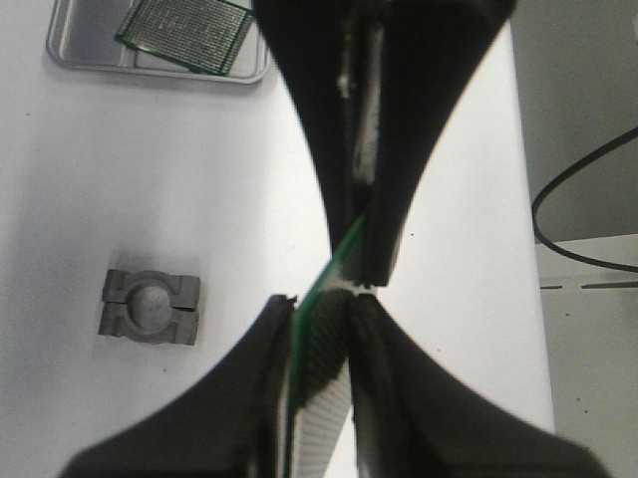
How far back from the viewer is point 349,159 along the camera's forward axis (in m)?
0.107

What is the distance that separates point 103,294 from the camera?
0.276 metres

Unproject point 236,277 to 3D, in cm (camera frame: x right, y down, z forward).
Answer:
(-5.0, 3.7, 29.7)

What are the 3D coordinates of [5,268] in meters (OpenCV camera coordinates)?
(-0.182, 0.030, 0.285)

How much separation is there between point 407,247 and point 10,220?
24.1cm

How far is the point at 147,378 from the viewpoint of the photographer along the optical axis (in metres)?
0.276

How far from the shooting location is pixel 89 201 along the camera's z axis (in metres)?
0.301

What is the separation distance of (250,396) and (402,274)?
0.243m

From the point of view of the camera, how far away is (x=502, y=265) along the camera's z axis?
313mm

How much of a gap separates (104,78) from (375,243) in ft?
0.910

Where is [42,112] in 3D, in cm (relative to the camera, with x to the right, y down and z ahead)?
(-17.7, -6.7, 31.4)

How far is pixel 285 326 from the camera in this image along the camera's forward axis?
0.336 ft

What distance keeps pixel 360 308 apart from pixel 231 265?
19.7cm

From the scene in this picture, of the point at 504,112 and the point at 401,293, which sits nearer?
the point at 401,293

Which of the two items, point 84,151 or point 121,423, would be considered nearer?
point 121,423

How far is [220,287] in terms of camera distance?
0.294 meters

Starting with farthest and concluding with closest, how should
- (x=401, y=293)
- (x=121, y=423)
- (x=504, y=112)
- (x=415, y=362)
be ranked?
(x=504, y=112), (x=401, y=293), (x=121, y=423), (x=415, y=362)

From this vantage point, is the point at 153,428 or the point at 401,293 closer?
the point at 153,428

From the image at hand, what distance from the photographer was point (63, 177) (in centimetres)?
30.4

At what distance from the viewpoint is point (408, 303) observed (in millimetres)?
302

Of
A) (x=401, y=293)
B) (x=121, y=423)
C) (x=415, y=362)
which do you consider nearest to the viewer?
(x=415, y=362)

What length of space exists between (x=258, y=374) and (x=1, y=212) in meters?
0.282

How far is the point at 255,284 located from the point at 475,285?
13.7 cm
